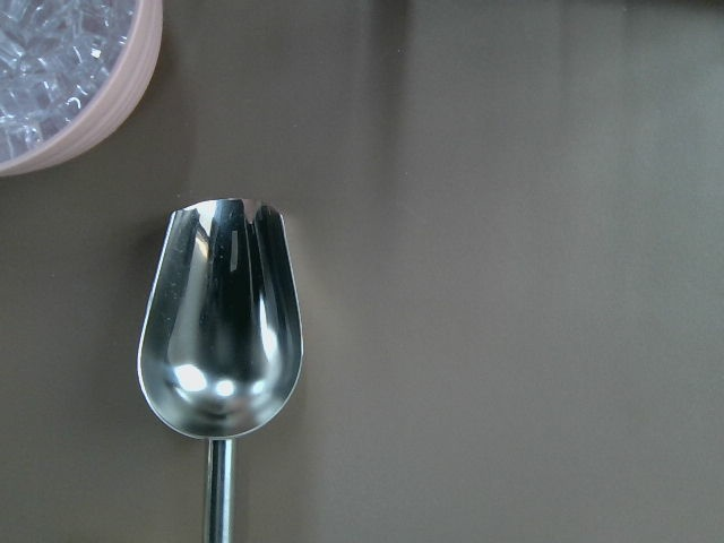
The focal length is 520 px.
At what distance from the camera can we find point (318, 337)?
340 millimetres

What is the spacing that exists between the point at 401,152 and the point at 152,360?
0.652 feet

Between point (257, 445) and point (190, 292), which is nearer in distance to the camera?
point (190, 292)

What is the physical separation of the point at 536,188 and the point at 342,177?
4.93 inches

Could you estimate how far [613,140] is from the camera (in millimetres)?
334

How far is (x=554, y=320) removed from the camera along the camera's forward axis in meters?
0.34

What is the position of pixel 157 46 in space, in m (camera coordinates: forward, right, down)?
(0.290, -0.114, -0.124)

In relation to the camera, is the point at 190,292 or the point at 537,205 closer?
the point at 190,292

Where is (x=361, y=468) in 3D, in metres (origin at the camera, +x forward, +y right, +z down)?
(0.341, -0.001, 0.130)

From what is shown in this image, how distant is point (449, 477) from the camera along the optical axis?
34.0cm

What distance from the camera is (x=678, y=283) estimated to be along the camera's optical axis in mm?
335

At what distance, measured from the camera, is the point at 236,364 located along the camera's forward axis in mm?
315

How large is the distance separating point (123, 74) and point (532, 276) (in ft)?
0.85

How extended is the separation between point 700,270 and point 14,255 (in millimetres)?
447

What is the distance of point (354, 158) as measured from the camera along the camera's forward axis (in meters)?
0.34

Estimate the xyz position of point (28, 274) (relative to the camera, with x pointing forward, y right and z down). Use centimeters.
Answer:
(34.4, -22.0, 0.3)

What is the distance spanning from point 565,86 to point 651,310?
0.505 feet

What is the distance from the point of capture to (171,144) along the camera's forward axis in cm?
34.0

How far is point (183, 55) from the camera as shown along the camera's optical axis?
0.34 meters

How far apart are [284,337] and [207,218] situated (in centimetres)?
8.8

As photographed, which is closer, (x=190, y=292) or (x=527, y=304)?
(x=190, y=292)
